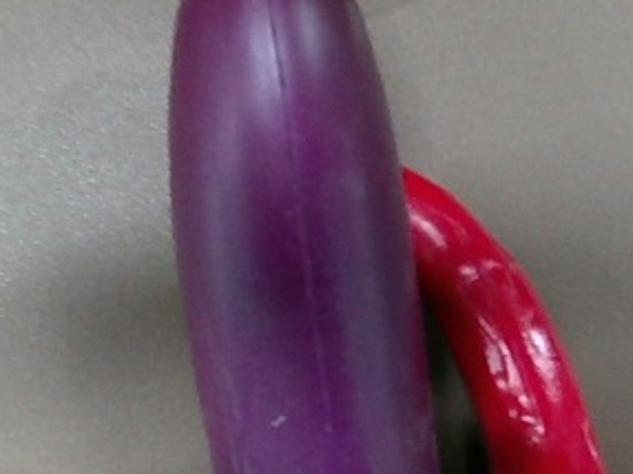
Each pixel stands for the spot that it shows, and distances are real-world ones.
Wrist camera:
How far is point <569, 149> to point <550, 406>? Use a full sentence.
From point <569, 149> to point <550, 406> it is 2.2 inches.

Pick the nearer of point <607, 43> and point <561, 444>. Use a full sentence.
The nearer to the camera, of point <607, 43> and point <561, 444>, is point <561, 444>.

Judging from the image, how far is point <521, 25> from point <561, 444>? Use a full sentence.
Going straight from point <521, 25> to point <561, 444> covers 3.3 inches.

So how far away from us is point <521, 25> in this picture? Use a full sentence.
In this image, the depth of point <521, 25> is roughly 7.2 inches.

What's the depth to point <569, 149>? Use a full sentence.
The range from the camera to point <569, 149> is 7.2 inches.

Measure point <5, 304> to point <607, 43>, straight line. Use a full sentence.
From point <5, 304> to point <607, 43> it is 5.3 inches.

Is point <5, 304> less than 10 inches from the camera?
Yes.

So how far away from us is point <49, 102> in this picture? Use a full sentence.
The z-distance from the camera to point <49, 102> is 6.7 inches.

